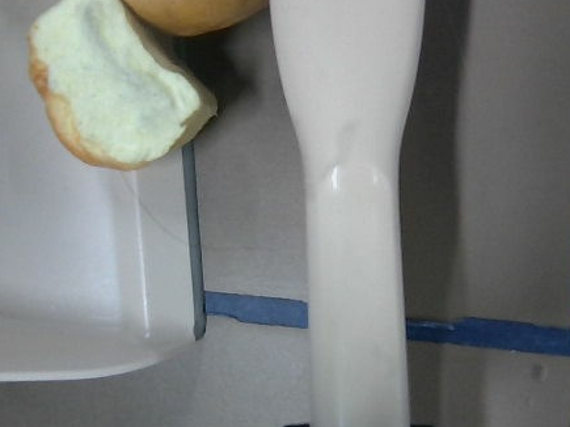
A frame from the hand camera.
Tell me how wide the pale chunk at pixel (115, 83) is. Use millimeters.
58 mm
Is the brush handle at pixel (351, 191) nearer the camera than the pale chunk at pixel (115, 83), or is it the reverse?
the brush handle
